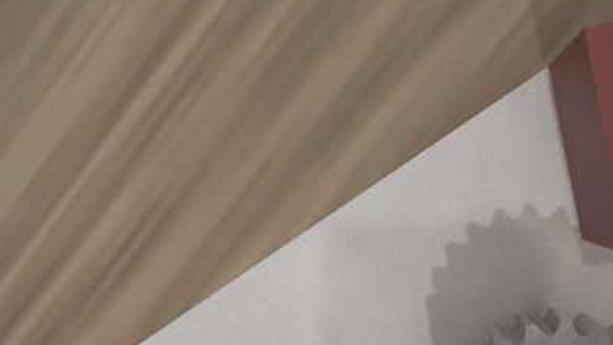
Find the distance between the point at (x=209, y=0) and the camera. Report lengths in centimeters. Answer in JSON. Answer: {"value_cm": 15.9}
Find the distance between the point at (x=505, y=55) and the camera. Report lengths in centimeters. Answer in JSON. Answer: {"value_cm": 14.9}
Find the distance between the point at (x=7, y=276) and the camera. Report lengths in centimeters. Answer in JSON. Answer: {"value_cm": 16.5}
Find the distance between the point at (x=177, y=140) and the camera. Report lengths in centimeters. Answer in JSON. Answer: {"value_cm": 15.9}
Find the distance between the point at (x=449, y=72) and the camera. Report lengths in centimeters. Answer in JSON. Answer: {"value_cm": 15.0}
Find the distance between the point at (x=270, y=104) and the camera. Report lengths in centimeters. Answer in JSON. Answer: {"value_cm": 15.6}
